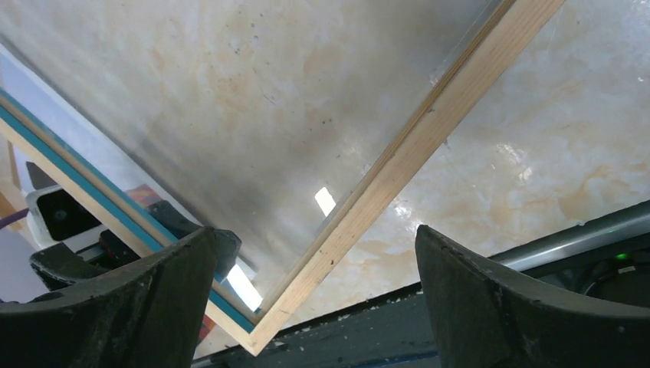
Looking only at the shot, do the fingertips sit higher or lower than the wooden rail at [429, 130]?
lower

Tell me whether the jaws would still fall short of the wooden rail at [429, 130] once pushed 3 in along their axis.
nope

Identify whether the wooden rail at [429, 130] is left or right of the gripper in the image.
right

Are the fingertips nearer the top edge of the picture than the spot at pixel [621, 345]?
yep

